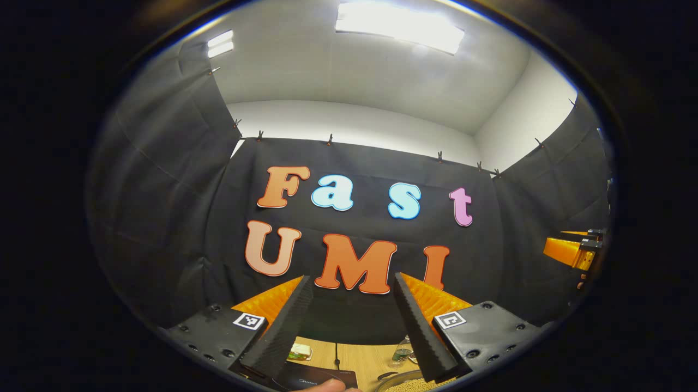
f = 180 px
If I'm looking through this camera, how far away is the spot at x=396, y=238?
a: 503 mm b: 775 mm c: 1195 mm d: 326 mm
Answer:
b
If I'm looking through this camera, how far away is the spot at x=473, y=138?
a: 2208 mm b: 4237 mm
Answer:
a
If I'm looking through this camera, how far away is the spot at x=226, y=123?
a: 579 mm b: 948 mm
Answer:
b
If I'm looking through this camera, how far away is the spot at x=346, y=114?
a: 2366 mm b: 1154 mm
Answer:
a
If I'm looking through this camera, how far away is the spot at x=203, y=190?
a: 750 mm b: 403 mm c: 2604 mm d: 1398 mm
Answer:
a
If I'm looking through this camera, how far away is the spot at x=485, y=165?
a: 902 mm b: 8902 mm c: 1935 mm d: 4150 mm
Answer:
c
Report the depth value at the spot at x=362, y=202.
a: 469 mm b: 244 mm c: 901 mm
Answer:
c
